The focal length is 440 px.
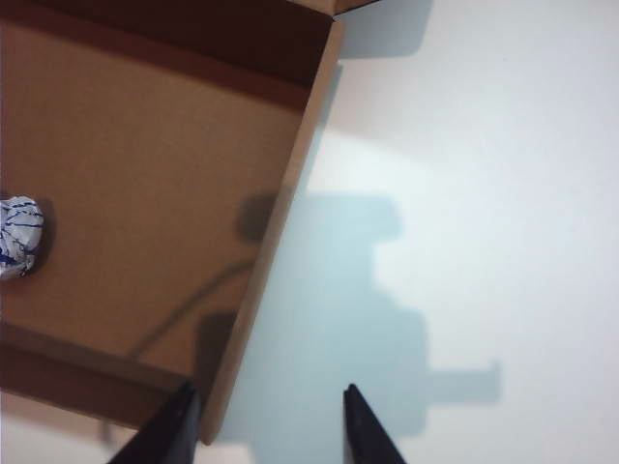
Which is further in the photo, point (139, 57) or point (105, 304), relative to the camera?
point (139, 57)

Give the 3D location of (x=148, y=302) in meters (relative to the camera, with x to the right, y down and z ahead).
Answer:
(-0.085, 0.036, 0.225)

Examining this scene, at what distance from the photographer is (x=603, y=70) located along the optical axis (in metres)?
0.276

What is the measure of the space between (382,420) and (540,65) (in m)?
0.230

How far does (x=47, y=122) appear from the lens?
0.239 m

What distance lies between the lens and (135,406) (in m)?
0.186

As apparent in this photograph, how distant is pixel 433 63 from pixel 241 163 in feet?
0.432

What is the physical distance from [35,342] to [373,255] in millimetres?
176

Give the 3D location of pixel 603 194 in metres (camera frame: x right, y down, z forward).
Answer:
(0.169, -0.021, 0.259)

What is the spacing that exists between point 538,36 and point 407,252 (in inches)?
6.46

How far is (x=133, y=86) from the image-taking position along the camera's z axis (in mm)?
247

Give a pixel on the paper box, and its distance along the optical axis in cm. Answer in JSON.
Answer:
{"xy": [146, 193], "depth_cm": 23.6}

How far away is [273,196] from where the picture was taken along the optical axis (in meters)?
0.241

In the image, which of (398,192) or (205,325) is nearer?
(205,325)

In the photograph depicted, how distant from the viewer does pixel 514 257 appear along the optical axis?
247mm

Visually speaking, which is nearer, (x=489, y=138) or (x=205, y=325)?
(x=205, y=325)

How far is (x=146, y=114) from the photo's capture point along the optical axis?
244 millimetres

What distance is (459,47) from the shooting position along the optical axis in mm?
270
